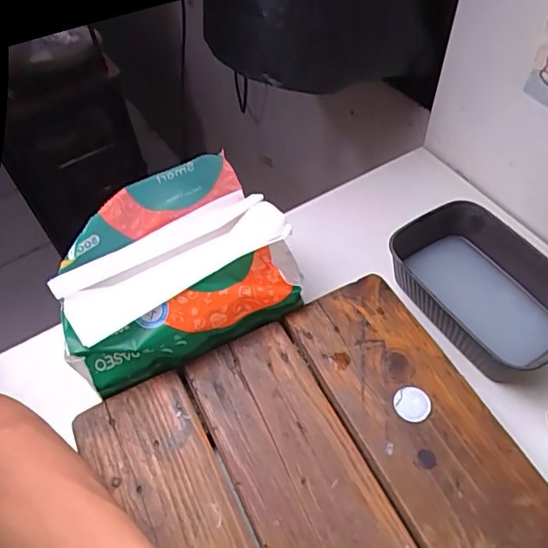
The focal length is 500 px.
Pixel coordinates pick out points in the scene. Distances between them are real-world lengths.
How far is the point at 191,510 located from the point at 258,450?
6.1 cm

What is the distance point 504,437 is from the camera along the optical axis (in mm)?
365

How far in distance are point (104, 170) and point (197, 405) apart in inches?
39.13

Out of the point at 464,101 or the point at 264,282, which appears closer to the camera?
the point at 264,282

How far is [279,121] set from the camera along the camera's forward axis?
102.4cm

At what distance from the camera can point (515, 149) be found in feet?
1.70

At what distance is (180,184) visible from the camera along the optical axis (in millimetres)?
431

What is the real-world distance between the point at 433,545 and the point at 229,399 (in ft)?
0.57

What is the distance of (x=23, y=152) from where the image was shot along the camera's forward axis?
45.51 inches

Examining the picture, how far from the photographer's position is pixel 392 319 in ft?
1.39

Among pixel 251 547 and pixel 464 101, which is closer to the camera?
pixel 251 547

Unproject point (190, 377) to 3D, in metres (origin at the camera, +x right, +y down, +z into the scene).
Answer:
(-0.068, 0.084, 0.404)

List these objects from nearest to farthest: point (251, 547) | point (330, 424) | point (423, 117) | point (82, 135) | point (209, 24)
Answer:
point (251, 547), point (330, 424), point (209, 24), point (423, 117), point (82, 135)

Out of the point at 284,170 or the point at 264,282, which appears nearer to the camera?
the point at 264,282

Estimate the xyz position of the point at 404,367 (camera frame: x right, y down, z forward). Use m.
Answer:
(0.104, 0.075, 0.396)

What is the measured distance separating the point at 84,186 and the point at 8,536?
1066 millimetres

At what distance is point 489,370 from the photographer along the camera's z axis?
0.43 m

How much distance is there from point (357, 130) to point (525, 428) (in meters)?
0.59

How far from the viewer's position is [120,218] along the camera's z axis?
16.61 inches

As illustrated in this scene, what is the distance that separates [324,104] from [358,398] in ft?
1.95

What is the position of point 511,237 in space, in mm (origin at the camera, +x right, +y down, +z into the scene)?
(227, -35, 475)

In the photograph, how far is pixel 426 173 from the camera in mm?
587

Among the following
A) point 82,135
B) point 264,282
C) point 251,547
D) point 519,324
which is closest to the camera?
point 251,547
